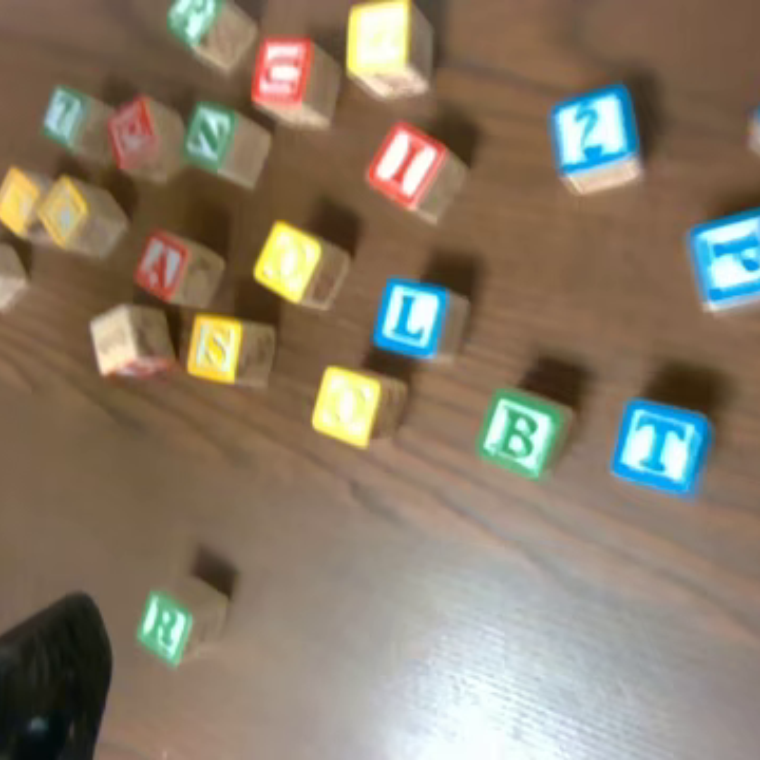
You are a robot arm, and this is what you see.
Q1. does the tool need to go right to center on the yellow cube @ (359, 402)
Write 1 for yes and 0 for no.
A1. 0

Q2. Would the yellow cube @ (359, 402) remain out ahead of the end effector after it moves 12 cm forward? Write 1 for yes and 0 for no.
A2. 1

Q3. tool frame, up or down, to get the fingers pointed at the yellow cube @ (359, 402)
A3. down

